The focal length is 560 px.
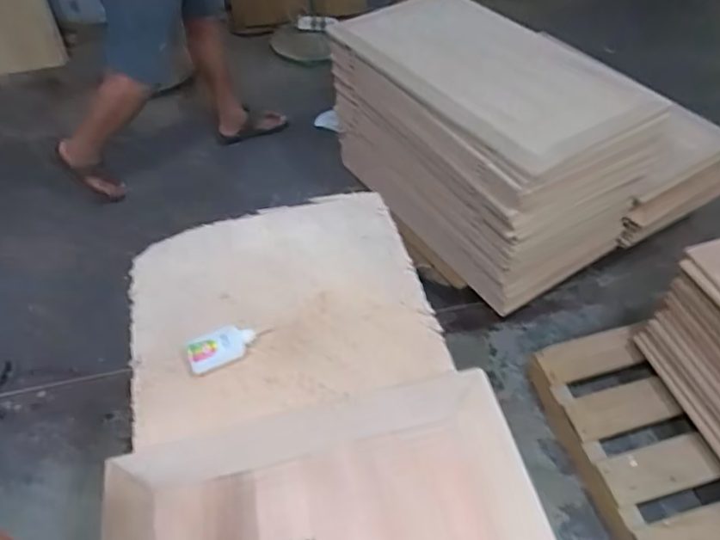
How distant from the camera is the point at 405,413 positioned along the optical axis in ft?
1.90

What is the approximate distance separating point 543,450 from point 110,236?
1.51m

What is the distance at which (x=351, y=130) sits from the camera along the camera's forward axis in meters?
1.67

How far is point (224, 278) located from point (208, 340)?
0.360 feet

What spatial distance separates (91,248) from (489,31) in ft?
4.73

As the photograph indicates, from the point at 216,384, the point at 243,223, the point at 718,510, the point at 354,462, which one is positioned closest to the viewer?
the point at 354,462

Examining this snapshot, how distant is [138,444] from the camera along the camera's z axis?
1.928 ft

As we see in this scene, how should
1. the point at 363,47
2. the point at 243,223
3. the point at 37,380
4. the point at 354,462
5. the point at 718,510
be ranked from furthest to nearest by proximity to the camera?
the point at 37,380 > the point at 363,47 > the point at 718,510 > the point at 243,223 > the point at 354,462

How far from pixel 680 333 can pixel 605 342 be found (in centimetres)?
17.3

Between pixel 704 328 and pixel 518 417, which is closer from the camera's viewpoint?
pixel 704 328

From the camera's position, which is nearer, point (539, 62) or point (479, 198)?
point (479, 198)

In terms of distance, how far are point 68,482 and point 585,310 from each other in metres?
1.45

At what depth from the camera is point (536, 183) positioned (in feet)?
3.48

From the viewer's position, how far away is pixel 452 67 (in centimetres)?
164.8

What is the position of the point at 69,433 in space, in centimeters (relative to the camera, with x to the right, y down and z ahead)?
(-74.8, 42.2, 144.0)

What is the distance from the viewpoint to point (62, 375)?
153.2 cm

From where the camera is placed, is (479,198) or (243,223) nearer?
(243,223)

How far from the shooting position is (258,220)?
2.604 ft

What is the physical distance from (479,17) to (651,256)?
0.87 m

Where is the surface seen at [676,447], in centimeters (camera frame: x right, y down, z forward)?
(69.0, 38.7, 121.9)

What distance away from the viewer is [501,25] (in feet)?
5.17

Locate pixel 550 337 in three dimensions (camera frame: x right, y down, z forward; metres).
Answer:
(0.520, 0.185, 1.531)

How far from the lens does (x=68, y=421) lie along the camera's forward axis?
145.1 cm
